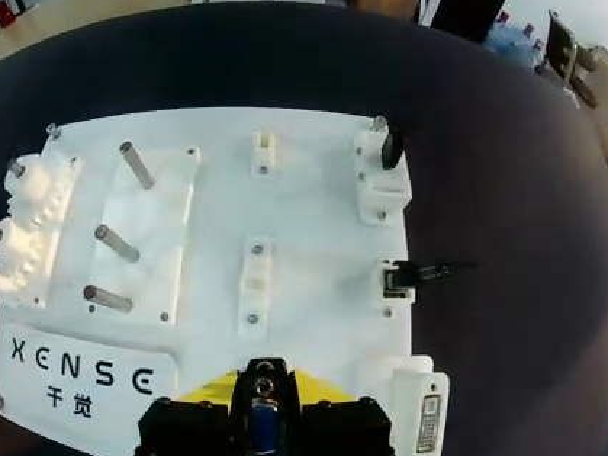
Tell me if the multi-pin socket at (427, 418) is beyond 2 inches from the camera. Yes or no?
yes
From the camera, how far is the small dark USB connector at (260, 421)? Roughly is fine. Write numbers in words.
three inches
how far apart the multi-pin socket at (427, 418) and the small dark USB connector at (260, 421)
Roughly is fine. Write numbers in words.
three inches
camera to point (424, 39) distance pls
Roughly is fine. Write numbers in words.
twelve inches
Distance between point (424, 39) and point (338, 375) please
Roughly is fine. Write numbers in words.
fifteen inches
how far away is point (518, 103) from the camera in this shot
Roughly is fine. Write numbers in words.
twelve inches
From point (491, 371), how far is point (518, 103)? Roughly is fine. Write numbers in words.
twelve inches
